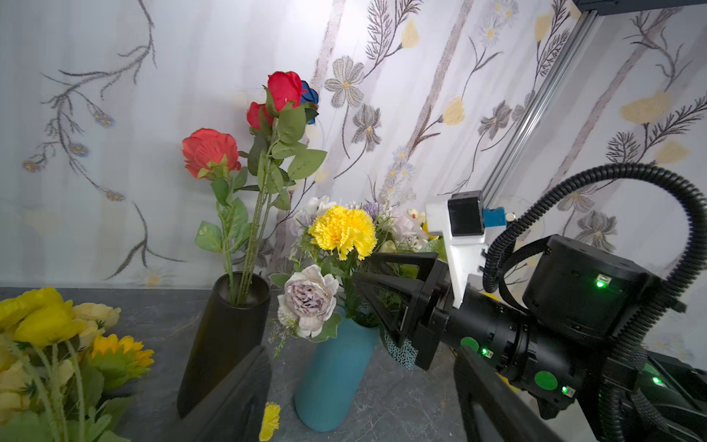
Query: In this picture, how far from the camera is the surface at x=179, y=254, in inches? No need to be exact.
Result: ~21 in.
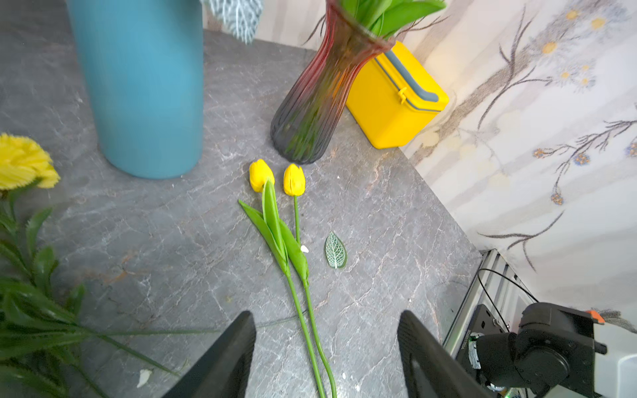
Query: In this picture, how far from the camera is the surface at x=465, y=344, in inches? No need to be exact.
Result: ~14 in.
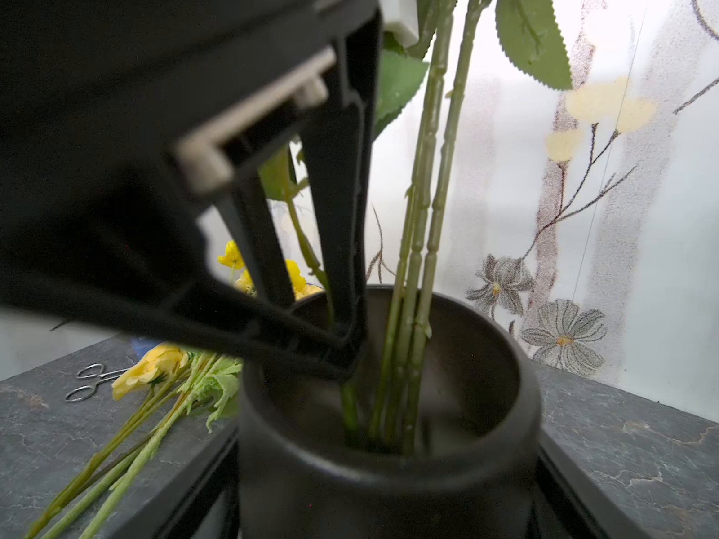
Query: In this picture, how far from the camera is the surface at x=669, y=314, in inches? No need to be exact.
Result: ~13 in.
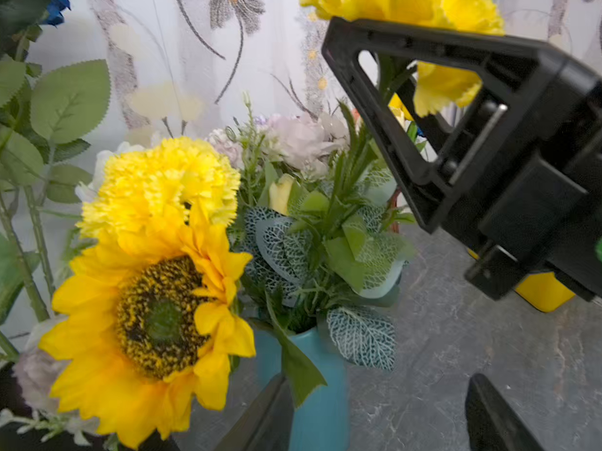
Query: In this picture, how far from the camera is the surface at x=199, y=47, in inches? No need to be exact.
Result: ~19 in.
